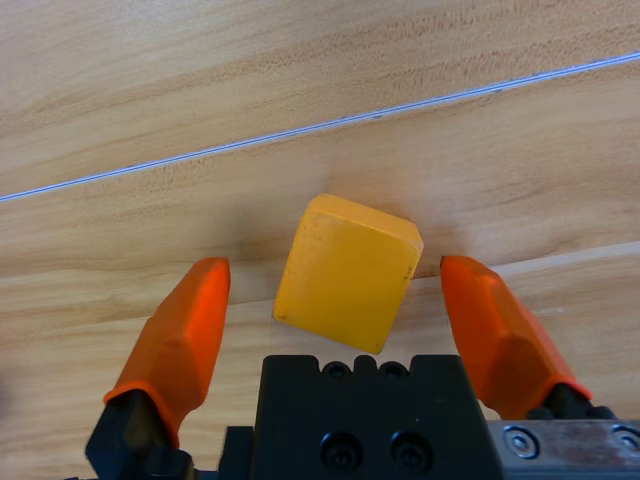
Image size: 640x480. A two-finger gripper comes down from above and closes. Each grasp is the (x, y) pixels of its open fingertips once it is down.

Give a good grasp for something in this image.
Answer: [[274, 231], [426, 282]]

